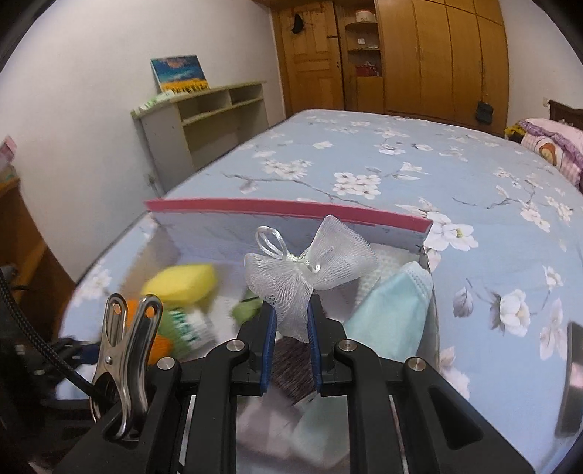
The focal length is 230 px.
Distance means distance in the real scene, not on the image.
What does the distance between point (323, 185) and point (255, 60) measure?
2.75 m

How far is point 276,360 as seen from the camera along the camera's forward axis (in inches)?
5.37

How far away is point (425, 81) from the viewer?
1.74 meters

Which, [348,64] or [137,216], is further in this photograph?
[348,64]

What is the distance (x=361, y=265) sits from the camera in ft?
0.42

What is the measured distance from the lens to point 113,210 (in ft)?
3.57

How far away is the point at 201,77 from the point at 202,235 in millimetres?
1873

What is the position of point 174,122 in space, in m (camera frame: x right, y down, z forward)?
(-0.656, -0.650, 1.043)

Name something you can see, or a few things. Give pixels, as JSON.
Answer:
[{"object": "white mesh bow-tied pouch", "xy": [308, 276]}]

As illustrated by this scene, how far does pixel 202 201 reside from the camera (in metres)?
0.20

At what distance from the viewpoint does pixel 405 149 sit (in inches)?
20.80

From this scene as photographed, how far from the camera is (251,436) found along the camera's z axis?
0.12 meters

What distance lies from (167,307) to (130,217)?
55.82 inches

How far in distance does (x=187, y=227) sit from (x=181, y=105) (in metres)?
1.50

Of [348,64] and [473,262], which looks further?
[348,64]

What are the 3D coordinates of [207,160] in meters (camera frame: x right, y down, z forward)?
(-0.731, -0.667, 1.802)

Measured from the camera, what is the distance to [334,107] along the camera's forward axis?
9.134ft

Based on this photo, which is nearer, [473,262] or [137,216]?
[473,262]
